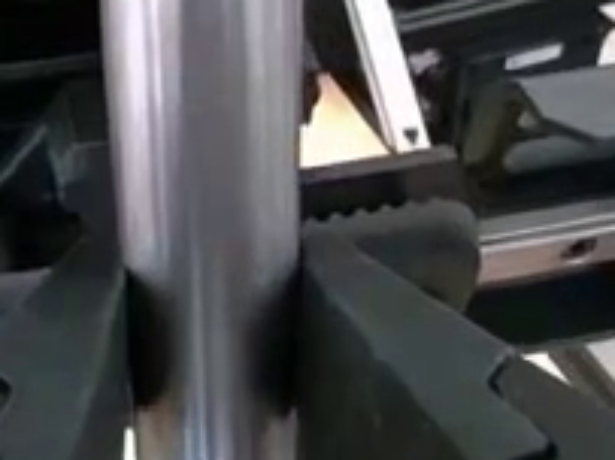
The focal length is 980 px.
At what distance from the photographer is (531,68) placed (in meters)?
0.759

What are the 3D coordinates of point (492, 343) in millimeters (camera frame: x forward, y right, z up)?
(83, 14, -9)

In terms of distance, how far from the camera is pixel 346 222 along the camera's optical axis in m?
0.135

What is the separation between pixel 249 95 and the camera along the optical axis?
9.0cm

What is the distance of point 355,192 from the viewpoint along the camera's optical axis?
15.2 cm

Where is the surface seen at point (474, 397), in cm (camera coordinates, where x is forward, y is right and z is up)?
(7.4, 1.1, -1.2)

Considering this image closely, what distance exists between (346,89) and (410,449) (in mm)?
620

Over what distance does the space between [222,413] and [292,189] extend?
0.077 ft

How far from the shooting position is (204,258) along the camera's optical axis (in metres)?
0.094

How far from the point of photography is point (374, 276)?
97 millimetres

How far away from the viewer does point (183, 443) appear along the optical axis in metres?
0.101

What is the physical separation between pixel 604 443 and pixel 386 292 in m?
0.028

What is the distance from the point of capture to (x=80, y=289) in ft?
0.290

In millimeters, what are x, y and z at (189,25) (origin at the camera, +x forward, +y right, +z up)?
(87, -11, 18)

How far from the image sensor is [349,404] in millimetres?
85
